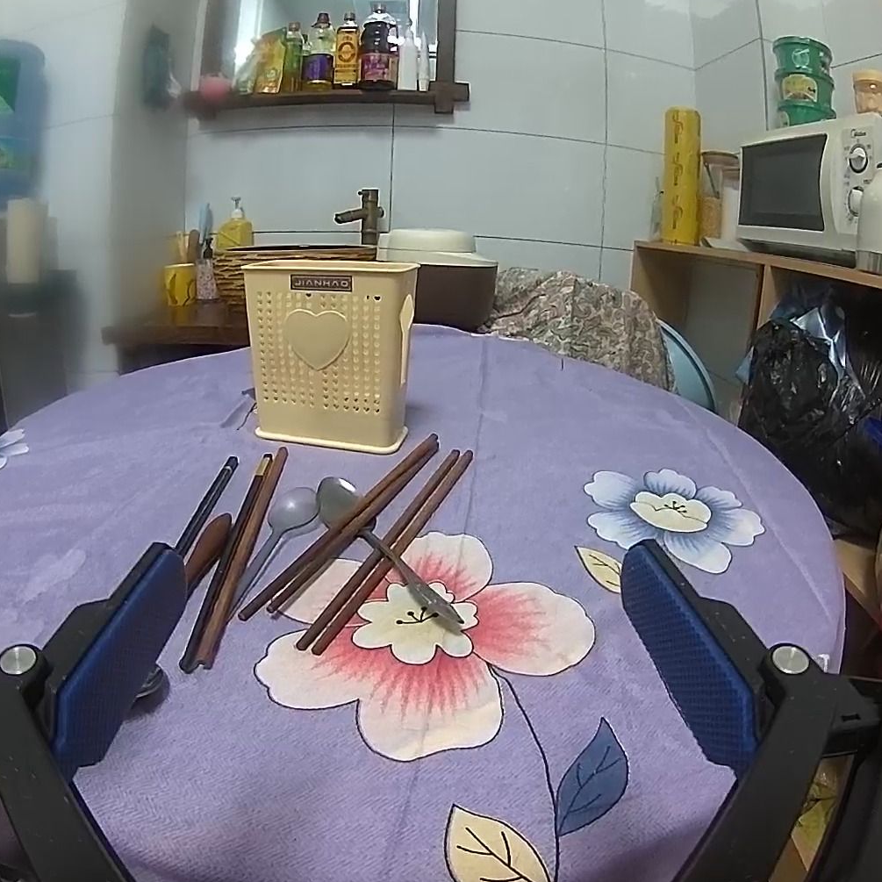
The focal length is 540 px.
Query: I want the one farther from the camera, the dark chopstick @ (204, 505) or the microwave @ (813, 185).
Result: The microwave is the farther one.
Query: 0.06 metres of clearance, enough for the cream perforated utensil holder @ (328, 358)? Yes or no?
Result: no
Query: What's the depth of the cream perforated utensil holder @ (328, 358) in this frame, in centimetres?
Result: The depth is 43.7 centimetres.
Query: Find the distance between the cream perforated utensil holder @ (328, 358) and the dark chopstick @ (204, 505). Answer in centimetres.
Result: 15.8 centimetres or so.
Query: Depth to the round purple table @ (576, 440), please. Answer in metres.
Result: Around 0.483 metres.
